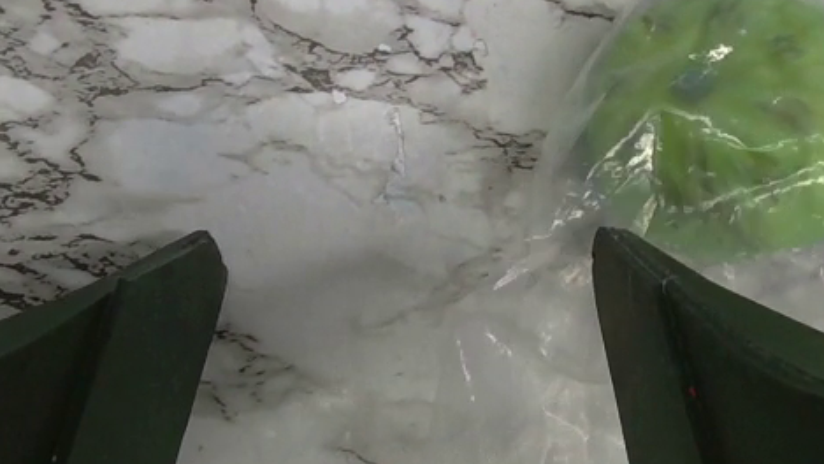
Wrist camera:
Along the tool axis, the green fruit sits beyond the tool tip by 0.019 m.
In this image, the green fruit sits on the gripper's right.
